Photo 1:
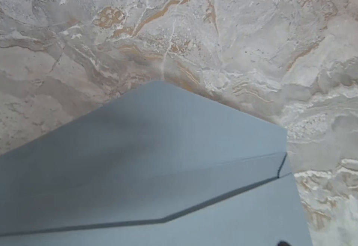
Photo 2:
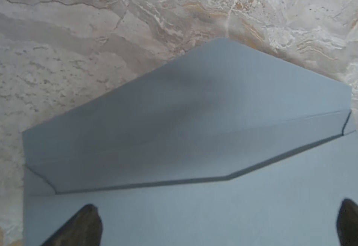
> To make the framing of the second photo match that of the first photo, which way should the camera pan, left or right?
right
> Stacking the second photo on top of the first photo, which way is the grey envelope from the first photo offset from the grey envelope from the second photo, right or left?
left
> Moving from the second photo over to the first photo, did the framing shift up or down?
up
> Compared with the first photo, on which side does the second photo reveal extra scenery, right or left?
left
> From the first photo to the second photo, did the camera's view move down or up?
down
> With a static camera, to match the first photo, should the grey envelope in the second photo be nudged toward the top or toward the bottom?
toward the bottom
